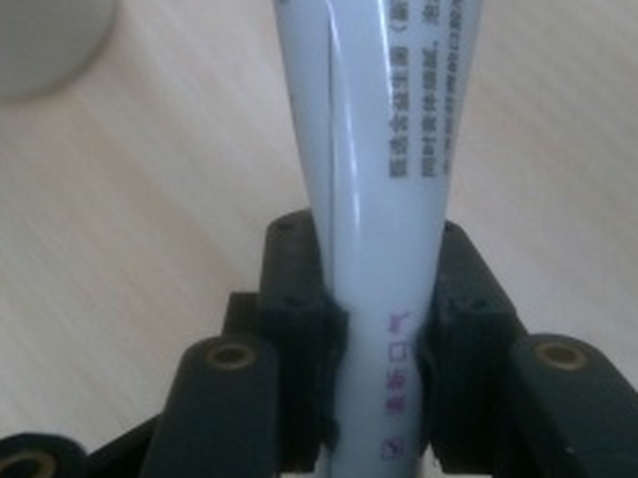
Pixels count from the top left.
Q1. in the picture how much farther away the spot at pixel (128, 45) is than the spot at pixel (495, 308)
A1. Approx. 0.128 metres.

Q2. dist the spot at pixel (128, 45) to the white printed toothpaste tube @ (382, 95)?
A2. Approx. 0.158 metres.

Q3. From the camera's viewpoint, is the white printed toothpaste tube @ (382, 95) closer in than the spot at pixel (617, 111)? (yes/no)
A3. Yes.

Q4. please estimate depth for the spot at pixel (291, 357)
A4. Approx. 0.074 metres.

